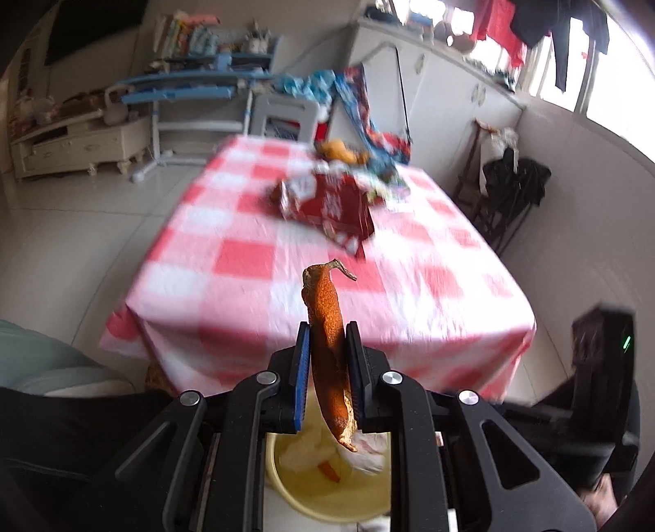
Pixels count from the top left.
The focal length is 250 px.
Guess how far point 143,149 is from the lens. Report lengths in mm. Use a full sentence.
=> From where the picture was taken, point 143,149 is about 1165 mm away.
Is it more than 500 mm from the camera to point 195,188?
=> no
Q: distance between point 297,122 and point 143,149? Report lengths in mm. Use a full sentence.
=> Measured point to point, point 297,122 and point 143,149 are 1008 mm apart.
Is point 297,122 located more distant from the camera compared to point 343,481?
=> yes
How far is point 443,151 from me, looking through this camera? Report lengths in mm. Use a full sentence.
=> The camera's distance to point 443,151 comes out to 1327 mm.
